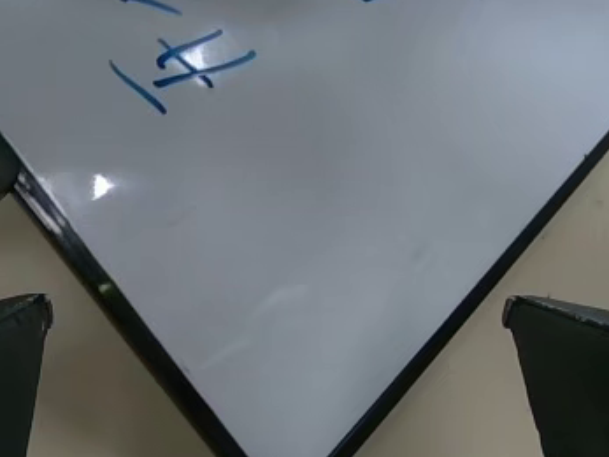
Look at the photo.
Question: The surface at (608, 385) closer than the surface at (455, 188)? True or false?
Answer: True.

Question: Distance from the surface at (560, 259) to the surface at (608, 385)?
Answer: Approx. 14.0 cm.

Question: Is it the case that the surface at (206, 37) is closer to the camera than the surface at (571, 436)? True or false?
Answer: False.

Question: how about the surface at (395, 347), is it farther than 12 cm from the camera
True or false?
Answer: True.

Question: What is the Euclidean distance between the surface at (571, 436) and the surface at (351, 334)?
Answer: Approx. 8.6 cm.

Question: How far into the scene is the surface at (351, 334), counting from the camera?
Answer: Approx. 17.3 cm.

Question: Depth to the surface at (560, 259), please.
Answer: Approx. 21.7 cm.

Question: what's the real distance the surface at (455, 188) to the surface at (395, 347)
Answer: Approx. 5.3 cm.

